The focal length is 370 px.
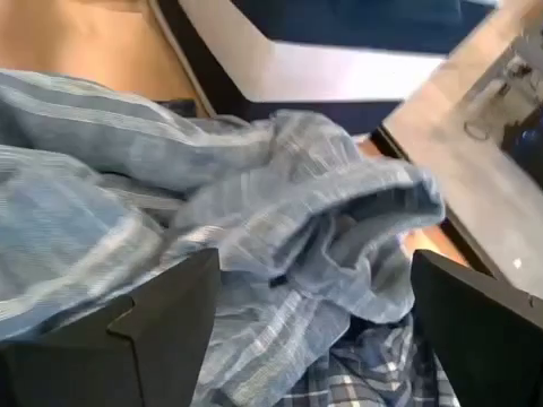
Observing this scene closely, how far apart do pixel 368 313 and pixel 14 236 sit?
0.627ft

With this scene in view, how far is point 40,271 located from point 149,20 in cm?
46.5

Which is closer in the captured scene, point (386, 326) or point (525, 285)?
point (386, 326)

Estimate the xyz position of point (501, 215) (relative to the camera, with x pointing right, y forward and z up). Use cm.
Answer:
(127.0, 196.9, -6.6)

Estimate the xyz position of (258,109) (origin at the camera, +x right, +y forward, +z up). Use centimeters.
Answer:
(-1.2, 34.6, 8.9)

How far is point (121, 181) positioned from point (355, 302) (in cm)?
15.9

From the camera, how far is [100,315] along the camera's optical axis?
0.065 meters

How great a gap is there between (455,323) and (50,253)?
0.533 feet

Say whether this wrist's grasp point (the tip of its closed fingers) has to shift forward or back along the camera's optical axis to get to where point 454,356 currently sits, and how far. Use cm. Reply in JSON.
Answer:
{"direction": "back", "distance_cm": 2.4}

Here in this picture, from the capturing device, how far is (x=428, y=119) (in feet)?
7.640

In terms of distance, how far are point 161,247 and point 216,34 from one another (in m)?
0.241

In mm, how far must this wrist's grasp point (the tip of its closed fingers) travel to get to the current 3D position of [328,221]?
88

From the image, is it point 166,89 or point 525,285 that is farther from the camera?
point 525,285

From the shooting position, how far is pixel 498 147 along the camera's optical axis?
2.447 metres

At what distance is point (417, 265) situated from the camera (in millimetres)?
103

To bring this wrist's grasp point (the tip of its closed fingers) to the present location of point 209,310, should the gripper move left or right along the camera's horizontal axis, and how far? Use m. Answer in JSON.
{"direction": "left", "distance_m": 0.031}

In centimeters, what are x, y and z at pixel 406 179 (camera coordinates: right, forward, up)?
(7.1, 18.9, 1.3)

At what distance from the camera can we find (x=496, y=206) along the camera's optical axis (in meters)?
2.004

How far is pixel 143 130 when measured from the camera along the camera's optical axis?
0.214m

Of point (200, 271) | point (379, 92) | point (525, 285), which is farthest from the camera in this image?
point (525, 285)

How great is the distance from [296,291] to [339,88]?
22.9cm

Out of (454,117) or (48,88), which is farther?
(454,117)

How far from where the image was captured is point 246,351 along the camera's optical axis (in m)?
0.198

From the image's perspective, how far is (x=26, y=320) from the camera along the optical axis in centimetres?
14.8

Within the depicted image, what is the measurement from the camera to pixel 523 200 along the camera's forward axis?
214.1cm

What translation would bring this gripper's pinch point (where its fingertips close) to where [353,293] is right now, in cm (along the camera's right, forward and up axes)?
(3.5, 11.5, -3.7)

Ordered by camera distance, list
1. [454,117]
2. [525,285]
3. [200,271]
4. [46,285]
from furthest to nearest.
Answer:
[454,117], [525,285], [46,285], [200,271]
